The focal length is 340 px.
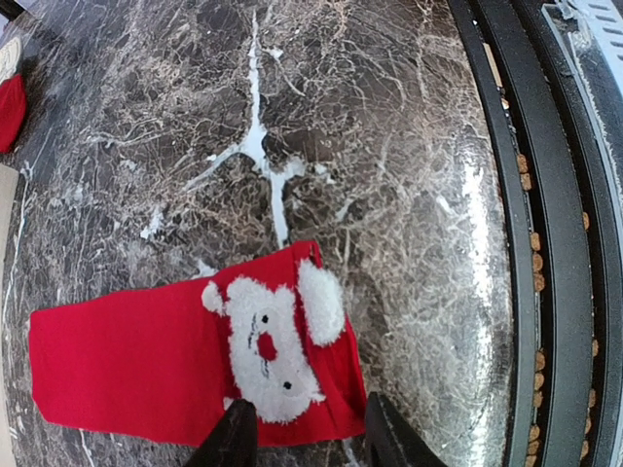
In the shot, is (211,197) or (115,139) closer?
(211,197)

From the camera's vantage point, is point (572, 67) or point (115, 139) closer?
point (572, 67)

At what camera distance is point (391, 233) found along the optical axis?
0.134 metres

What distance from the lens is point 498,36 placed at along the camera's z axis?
0.137 metres

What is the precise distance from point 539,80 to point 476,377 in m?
0.145

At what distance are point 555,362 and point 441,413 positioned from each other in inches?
2.10

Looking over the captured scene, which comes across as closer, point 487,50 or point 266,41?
point 487,50

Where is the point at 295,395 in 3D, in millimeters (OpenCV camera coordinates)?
(-3, 66, 127)

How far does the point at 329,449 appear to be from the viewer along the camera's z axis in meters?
0.122

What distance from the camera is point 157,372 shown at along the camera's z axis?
0.142 m

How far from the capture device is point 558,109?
122mm

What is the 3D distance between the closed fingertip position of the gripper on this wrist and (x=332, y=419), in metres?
0.035

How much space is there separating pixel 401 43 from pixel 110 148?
187 mm

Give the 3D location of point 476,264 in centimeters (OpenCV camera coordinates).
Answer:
(7.0, 1.2, 12.2)

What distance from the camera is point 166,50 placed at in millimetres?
196

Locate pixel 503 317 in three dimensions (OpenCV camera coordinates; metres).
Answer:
(0.080, 0.033, 0.115)

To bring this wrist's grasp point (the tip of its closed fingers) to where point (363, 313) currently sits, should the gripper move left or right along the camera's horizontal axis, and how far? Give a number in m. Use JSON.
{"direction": "right", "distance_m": 0.022}

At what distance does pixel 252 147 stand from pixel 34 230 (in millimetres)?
192

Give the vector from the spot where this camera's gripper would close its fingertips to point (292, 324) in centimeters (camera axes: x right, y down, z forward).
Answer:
(-0.7, -1.6, 4.1)

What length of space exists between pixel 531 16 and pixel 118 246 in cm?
27.5

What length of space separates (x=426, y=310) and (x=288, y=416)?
71 millimetres

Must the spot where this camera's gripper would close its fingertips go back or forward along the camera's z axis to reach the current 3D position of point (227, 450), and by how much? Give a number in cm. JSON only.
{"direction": "back", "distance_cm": 3.0}

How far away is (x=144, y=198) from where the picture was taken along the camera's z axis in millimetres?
172

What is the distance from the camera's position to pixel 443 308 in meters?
0.123

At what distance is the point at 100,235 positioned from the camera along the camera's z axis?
17.7 cm
